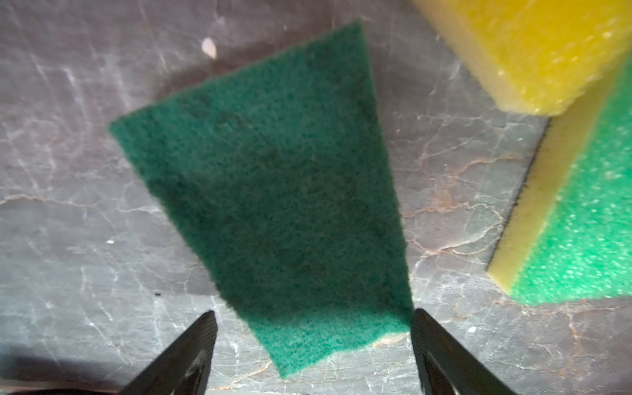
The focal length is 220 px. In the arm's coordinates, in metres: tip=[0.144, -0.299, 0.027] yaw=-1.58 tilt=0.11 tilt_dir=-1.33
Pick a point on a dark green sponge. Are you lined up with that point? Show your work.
Dark green sponge: at (273, 191)
Spot straight below the gripper: (311, 324)
Gap right in the image ~ -0.012 m
Gap up in the image ~ 0.058 m
Image right, in the arm's axes = (cos(yaw), sin(yaw)) = (cos(-1.58), sin(-1.58)) = (-0.009, -1.000)
Image up, in the arm's axes = (-sin(yaw), cos(yaw)) = (1.000, -0.009)
Move = gap right * image right + gap up * image up = -0.012 * (-0.009, -1.000) + 0.058 * (1.000, -0.009) = (0.058, 0.011) m
Target = tip + move = (0.144, -0.299) + (0.058, 0.011) = (0.202, -0.288) m
Length of the move = sqrt(0.058**2 + 0.011**2) = 0.059 m
Lined up (within 0.02 m)? 0.059 >= 0.02, so no
